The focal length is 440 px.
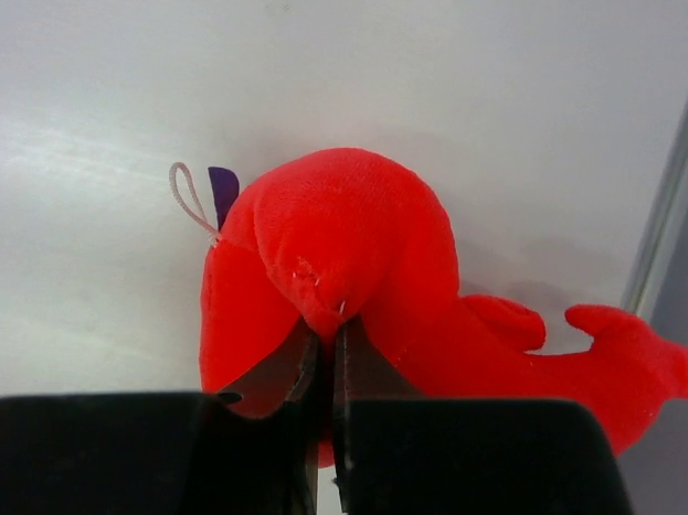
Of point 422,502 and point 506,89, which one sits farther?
point 506,89

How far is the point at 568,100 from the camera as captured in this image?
228 millimetres

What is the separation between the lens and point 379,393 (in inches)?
2.98

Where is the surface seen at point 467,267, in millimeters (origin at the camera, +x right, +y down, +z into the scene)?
(66, 5, 233)

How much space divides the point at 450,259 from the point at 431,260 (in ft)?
0.04

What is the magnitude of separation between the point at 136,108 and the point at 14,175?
6.6 centimetres

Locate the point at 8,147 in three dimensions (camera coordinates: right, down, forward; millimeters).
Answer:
(-160, -53, 207)

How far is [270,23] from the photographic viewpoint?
211 mm

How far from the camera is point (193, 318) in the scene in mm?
222

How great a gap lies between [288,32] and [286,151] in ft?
0.19

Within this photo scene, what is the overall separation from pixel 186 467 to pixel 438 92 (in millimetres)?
223

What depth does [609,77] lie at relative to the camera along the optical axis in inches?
9.00

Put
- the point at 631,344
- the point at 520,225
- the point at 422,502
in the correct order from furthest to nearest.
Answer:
the point at 520,225
the point at 631,344
the point at 422,502

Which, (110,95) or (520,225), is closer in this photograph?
(110,95)

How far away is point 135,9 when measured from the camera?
205 mm

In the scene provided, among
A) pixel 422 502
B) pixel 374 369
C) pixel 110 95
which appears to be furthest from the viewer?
pixel 110 95

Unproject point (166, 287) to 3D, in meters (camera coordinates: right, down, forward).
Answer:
(-0.089, 0.015, 0.220)

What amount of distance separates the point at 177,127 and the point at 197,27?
49 millimetres

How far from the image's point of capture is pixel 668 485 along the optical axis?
243 mm

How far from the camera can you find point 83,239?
8.43 inches

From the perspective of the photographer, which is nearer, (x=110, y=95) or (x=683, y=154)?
(x=110, y=95)

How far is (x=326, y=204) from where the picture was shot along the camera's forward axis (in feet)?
0.44

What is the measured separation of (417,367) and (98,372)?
16.8cm
